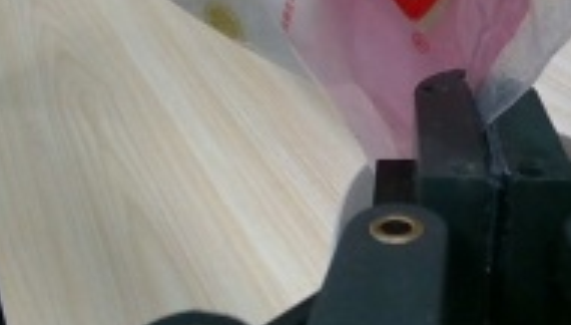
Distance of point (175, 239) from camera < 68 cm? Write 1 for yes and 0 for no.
1
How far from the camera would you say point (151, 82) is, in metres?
~0.409 m.
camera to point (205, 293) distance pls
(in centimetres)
~30.4 cm.
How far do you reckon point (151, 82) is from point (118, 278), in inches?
~5.1 in.
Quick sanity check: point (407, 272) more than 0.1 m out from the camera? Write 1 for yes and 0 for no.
0
